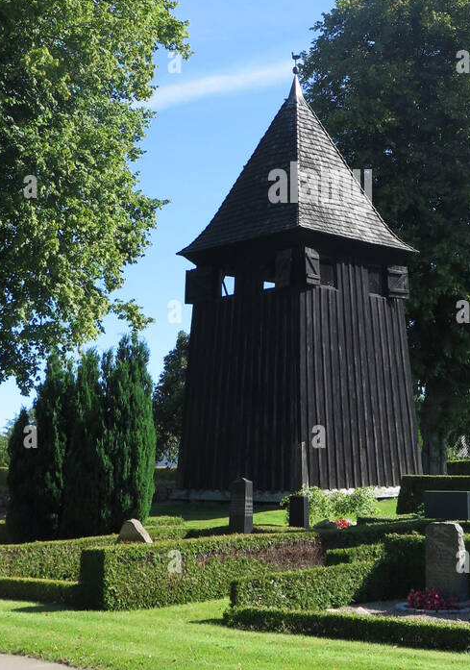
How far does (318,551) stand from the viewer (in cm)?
1653

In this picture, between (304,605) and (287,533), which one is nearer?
(304,605)

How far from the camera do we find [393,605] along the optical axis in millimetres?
14661

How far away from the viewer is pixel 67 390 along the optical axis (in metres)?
20.3

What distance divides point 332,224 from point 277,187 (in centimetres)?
194

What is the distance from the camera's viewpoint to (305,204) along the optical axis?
2508 centimetres

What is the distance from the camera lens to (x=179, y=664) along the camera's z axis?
9.02m

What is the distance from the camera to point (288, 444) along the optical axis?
23.7 metres

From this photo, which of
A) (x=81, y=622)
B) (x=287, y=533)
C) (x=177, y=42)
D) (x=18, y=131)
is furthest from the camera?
(x=177, y=42)

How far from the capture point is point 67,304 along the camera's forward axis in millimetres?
24526

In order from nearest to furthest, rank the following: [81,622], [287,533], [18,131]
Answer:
1. [81,622]
2. [287,533]
3. [18,131]

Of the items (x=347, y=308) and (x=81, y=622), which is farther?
(x=347, y=308)

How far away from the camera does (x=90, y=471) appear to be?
63.8 ft

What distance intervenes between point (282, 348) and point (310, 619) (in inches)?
519

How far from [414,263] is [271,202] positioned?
7025 mm

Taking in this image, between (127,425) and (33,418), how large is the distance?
82.9 inches

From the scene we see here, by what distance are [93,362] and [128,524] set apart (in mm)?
4933

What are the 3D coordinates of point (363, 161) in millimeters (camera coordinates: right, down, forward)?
(4301, -5812, 31874)

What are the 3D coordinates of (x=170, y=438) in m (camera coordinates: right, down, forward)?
(-3.52, 5.71, 55.56)

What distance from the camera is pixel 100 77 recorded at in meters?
24.2

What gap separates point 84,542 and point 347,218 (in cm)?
1216

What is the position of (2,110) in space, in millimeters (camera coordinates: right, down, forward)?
(-5415, -5256, 22748)

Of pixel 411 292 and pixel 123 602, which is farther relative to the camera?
pixel 411 292
